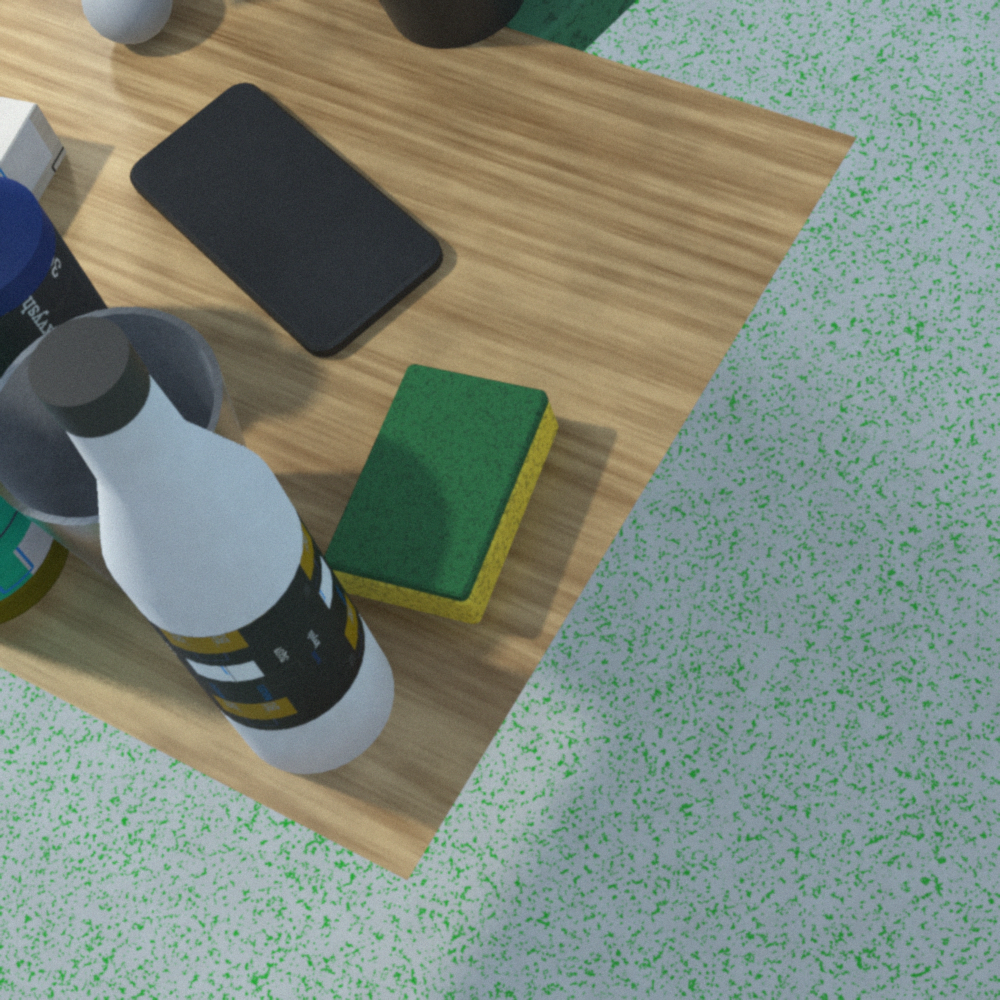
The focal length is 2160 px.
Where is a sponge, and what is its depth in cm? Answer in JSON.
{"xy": [443, 492], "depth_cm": 80.3}
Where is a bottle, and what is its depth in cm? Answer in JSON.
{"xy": [216, 558], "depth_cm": 66.1}
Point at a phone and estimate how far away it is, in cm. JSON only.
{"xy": [286, 219], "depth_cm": 90.7}
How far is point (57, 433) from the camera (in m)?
0.81
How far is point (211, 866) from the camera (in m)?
1.67
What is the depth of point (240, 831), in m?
1.67
